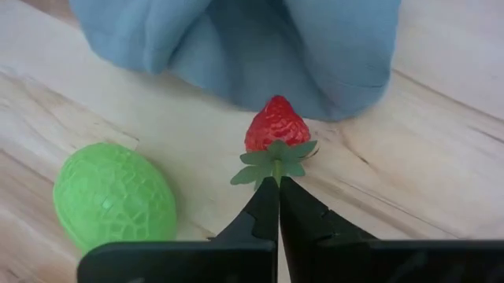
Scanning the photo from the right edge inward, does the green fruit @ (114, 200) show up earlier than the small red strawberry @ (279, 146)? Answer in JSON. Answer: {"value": "no"}
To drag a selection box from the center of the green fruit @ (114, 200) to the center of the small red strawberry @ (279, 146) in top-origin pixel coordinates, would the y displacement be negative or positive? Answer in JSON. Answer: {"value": "negative"}
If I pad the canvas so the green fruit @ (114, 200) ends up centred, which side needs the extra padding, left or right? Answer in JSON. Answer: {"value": "left"}
